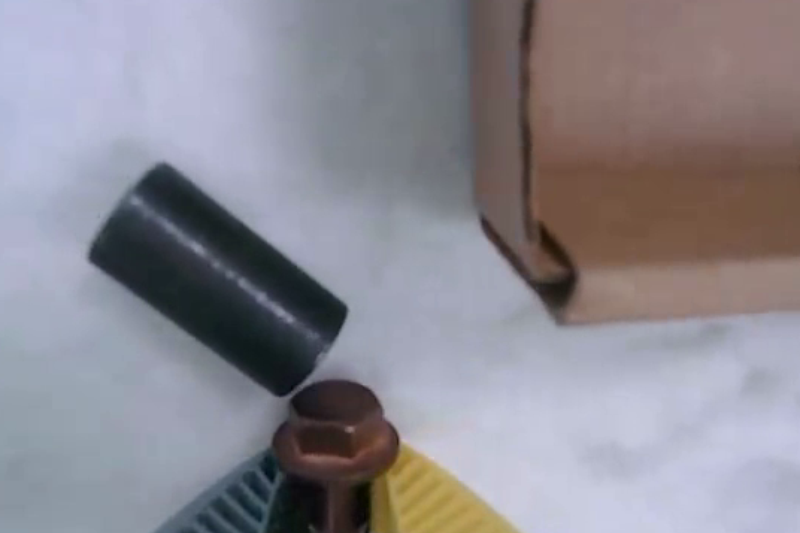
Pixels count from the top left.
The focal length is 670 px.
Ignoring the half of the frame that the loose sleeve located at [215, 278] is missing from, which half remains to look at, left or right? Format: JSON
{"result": "left"}

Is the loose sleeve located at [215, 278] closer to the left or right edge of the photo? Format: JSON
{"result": "left"}

